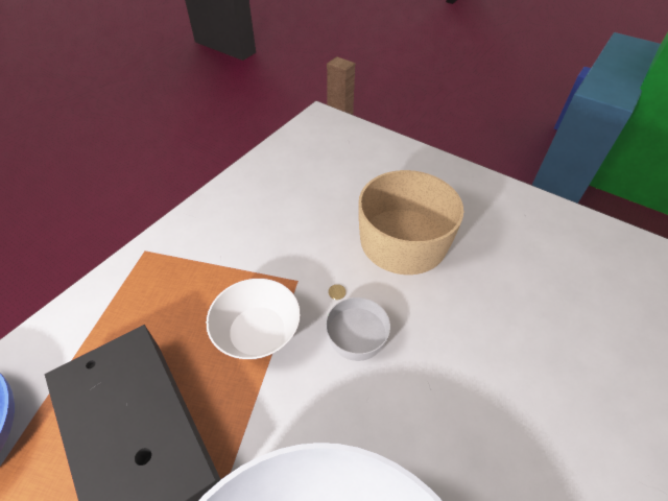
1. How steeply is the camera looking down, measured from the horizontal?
50°
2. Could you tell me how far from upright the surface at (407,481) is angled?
8°
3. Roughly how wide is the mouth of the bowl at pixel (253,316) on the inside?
0.095 meters
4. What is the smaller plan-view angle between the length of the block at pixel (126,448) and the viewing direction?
35°
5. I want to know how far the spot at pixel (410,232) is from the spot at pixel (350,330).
0.174 meters
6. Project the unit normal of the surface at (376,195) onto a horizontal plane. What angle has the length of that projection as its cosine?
4°
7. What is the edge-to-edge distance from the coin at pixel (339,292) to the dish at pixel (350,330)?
0.019 meters
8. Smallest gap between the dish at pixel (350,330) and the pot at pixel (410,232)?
0.061 meters
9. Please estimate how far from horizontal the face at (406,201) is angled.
83°
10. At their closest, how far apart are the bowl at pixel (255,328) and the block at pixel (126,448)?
0.049 meters
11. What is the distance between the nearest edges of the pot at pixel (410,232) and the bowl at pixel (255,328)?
0.117 meters
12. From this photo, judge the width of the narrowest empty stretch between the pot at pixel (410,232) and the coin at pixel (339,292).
0.054 meters
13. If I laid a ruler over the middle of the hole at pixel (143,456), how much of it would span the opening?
0.014 meters
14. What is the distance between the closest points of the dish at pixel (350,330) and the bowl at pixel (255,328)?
0.031 meters
